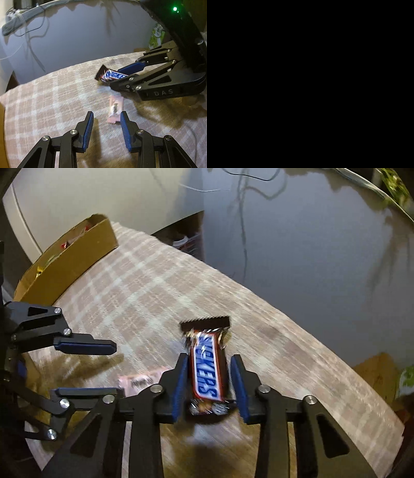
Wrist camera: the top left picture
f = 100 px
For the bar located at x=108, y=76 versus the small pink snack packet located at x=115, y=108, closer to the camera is the small pink snack packet.
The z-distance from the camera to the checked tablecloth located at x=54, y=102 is 15 centimetres.
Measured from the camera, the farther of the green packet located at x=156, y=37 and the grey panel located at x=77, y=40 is the green packet.
